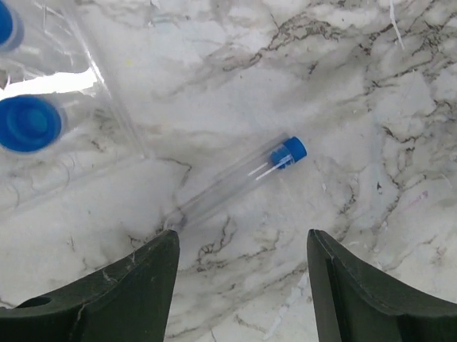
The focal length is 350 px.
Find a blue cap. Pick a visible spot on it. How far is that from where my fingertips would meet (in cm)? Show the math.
Where the fingertips would meet: at (244, 238), depth: about 14.9 cm
Blue cap: at (23, 118), depth: about 7.5 cm
Forward = object depth - fingertip depth = 7.5 - 14.9 = -7.4 cm
Right of the fingertips: about -4.5 cm
Down from the fingertips: about -3.6 cm
Distance = sqrt(forward^2 + right^2 + down^2) = sqrt((-7.4)^2 + (-4.5)^2 + (-3.6)^2) = 9.4 cm
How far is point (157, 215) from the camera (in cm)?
17.7
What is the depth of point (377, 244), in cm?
23.0
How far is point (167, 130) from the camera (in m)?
0.168
